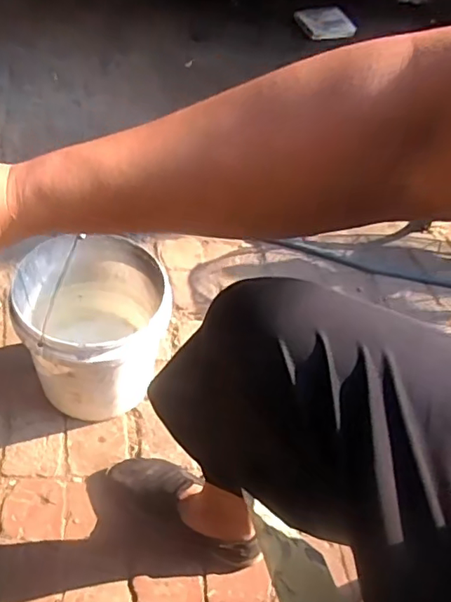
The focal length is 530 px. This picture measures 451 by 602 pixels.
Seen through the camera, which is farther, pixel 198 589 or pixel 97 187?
pixel 198 589

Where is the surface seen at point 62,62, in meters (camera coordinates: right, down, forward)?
(-0.573, -0.791, 1.881)

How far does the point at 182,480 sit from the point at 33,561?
287 millimetres

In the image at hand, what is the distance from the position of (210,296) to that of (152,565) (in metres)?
0.614

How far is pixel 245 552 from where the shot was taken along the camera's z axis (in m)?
0.817

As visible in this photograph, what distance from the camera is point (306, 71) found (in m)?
0.342

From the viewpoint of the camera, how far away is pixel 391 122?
12.89 inches

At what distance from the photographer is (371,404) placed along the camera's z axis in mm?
466

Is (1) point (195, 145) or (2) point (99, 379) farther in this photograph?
(2) point (99, 379)

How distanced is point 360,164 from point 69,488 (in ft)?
2.546

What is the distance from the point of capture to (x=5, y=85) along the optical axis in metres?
1.704

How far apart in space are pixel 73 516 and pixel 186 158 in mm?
734

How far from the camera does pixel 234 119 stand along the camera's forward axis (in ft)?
1.108

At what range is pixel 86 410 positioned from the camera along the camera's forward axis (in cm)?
96.3

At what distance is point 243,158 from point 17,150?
128.8cm

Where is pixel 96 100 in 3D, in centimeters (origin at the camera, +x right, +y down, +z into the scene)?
(-38.4, -55.6, 157.7)

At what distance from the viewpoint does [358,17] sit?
2152 millimetres

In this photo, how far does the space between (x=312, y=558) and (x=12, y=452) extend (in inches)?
29.39

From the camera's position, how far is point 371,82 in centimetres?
33.3

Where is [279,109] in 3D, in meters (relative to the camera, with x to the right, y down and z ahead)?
(0.025, -0.103, 0.335)

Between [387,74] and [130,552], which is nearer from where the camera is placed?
[387,74]
